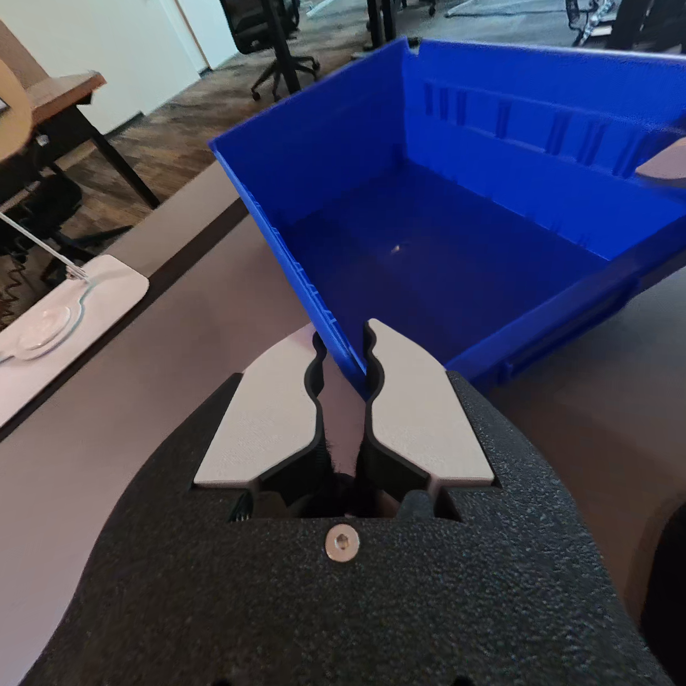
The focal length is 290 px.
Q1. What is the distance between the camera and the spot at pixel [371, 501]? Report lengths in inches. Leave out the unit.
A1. 6.7

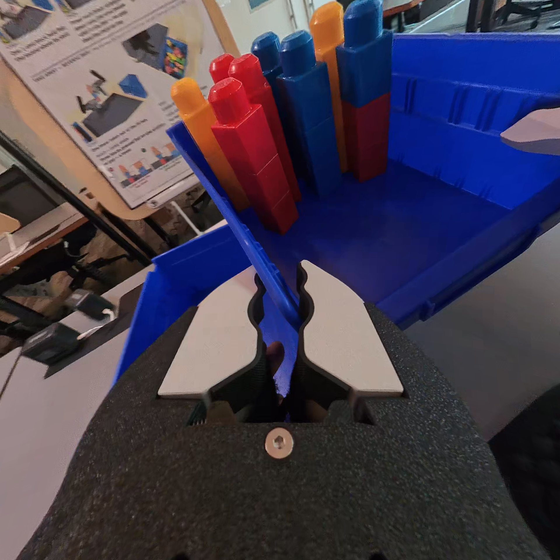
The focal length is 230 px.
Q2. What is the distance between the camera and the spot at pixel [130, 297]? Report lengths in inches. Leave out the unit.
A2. 22.0

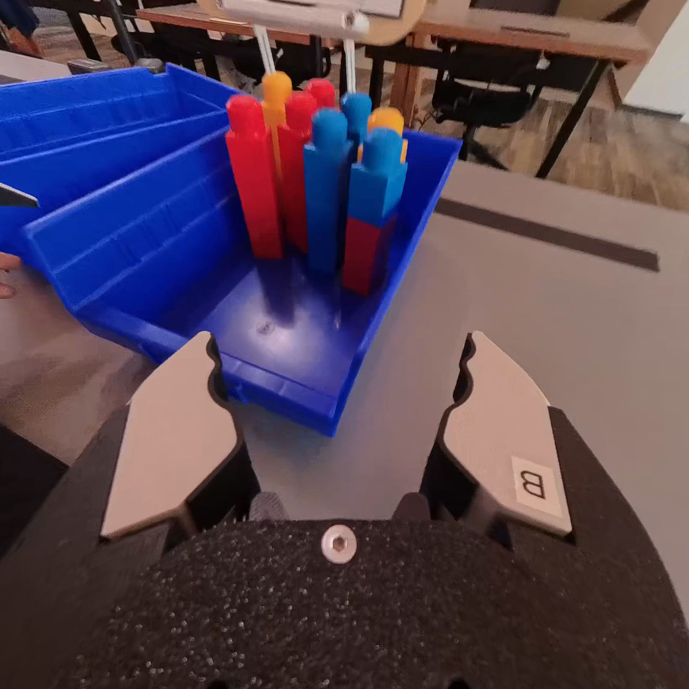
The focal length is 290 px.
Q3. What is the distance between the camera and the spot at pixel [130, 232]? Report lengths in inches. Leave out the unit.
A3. 8.6

